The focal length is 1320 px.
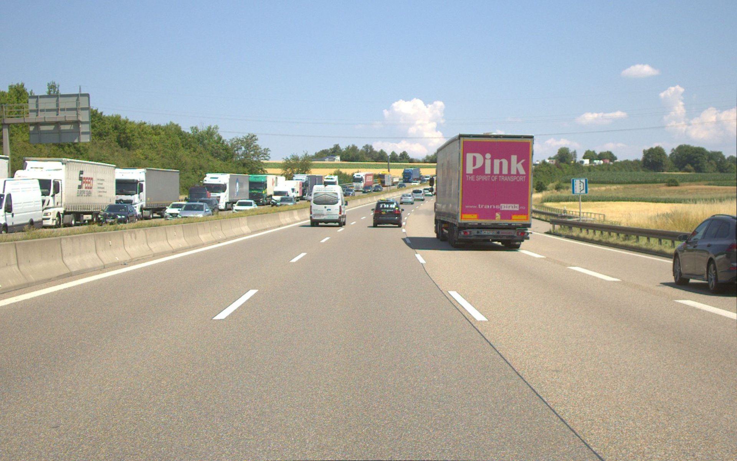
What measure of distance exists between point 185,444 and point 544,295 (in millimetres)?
15464

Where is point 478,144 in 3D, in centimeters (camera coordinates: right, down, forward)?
(376, -268, 4382)

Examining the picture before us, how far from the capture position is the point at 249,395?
34.9ft

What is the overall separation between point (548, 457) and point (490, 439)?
78cm

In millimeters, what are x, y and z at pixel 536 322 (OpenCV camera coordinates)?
(2286, 1286, 17686)

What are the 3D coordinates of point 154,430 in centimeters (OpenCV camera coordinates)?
(-145, 139, 901)

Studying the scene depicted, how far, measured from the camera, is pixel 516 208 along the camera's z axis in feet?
145

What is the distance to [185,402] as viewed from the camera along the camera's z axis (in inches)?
396

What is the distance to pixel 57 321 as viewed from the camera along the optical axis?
17.0 metres

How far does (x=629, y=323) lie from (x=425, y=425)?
29.3 ft

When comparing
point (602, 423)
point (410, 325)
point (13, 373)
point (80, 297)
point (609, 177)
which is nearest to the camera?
point (602, 423)

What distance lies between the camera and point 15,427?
9.05 meters

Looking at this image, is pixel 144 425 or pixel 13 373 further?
pixel 13 373

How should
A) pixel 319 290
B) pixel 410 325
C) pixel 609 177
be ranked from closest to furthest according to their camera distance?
1. pixel 410 325
2. pixel 319 290
3. pixel 609 177

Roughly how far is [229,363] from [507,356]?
114 inches

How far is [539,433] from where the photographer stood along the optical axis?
8.98 m

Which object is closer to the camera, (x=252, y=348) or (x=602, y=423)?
(x=602, y=423)

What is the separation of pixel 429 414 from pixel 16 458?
3177 millimetres

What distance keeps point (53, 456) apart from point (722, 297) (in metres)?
17.2

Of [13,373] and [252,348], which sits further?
[252,348]

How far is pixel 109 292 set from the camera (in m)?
22.5

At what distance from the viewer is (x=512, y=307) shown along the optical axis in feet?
66.0

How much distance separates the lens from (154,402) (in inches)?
398
